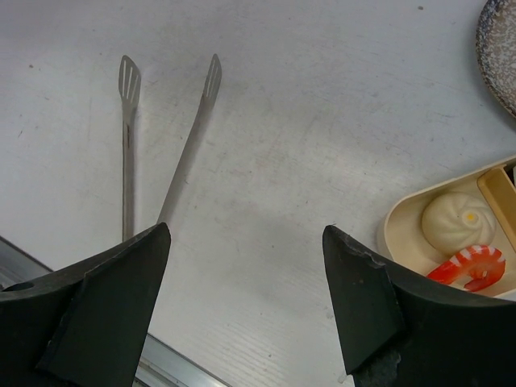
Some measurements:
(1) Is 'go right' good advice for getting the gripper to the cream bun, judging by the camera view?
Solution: Yes.
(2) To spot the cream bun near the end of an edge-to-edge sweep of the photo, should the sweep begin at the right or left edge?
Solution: Left.
